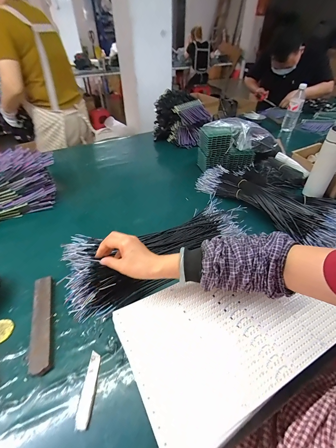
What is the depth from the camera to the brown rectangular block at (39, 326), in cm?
44.1
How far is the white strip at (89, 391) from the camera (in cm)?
36.1
